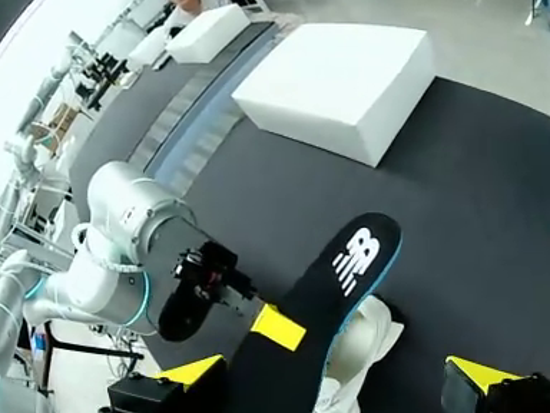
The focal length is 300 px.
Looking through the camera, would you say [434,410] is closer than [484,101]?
Yes

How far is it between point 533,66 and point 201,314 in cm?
221.8

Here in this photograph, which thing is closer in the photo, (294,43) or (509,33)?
(294,43)

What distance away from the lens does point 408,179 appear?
53.5 centimetres

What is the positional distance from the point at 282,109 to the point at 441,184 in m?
0.348

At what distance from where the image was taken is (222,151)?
0.869 meters

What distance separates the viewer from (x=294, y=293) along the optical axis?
9.91 inches

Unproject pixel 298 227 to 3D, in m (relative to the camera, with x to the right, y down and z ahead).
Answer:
(0.048, 0.042, 0.616)

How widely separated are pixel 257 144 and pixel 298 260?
0.364 m

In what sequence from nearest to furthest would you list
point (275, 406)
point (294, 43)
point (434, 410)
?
1. point (275, 406)
2. point (434, 410)
3. point (294, 43)

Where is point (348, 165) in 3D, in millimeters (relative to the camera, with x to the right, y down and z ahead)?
(152, -88, 619)

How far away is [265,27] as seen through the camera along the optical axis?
1.202m

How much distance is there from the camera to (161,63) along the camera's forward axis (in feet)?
5.496

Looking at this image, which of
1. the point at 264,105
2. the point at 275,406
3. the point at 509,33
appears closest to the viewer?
the point at 275,406

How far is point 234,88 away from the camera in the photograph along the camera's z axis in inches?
48.50

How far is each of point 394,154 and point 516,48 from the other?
1896 millimetres

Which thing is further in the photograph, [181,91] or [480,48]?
[480,48]

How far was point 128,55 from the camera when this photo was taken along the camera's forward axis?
3.283 m

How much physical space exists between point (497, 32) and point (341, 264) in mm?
2428

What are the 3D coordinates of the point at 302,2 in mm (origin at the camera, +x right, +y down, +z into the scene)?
(183, -2452, 2993)

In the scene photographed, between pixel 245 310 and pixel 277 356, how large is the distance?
1.85 inches

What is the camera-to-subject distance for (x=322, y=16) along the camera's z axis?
2.587 metres

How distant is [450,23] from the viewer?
1762 millimetres
